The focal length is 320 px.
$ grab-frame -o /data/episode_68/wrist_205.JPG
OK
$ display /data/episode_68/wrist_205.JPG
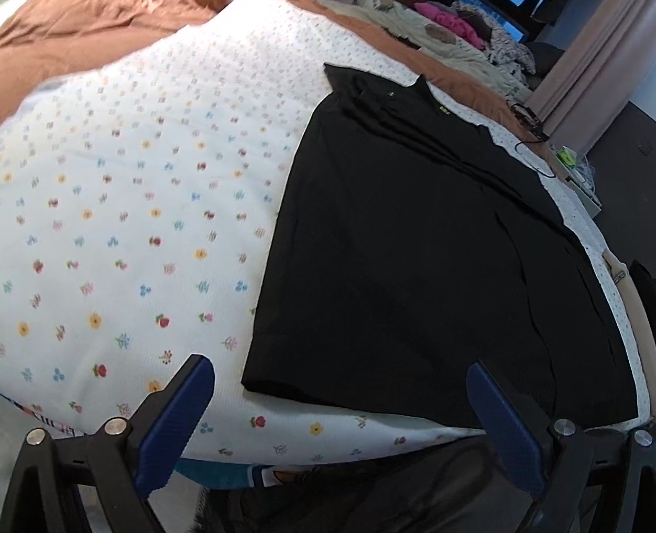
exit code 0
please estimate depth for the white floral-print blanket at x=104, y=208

0.168 meters

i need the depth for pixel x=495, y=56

1.343 meters

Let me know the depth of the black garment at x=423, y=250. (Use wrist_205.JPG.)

0.260 meters

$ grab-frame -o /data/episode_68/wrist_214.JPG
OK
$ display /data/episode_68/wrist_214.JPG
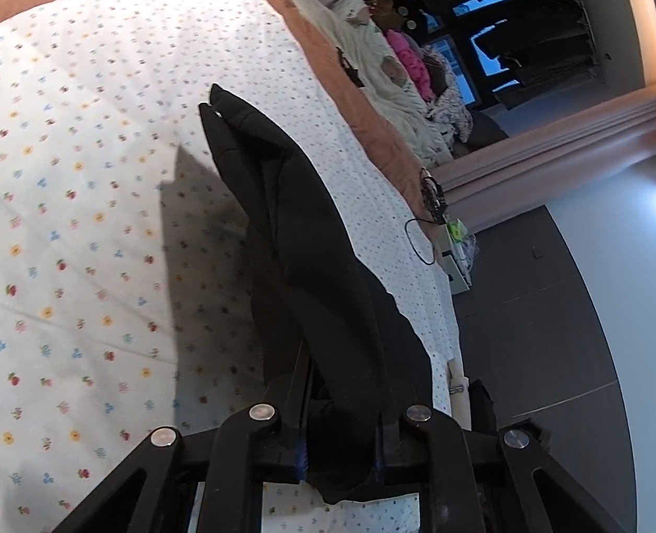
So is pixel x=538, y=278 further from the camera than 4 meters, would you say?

no

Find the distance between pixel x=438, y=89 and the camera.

1.557 meters

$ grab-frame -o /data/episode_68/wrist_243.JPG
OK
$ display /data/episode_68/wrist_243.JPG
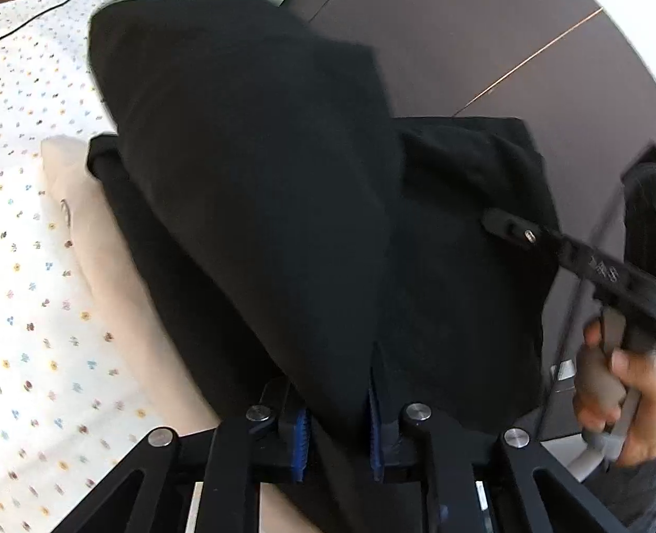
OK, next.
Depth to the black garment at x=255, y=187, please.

0.096 meters

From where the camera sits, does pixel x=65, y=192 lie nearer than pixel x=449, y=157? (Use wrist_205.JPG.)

yes

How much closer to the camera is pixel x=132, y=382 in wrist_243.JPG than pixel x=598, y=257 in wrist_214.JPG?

1.281 meters

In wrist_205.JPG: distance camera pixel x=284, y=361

0.154 meters

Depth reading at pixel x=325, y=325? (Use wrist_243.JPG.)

0.094 meters

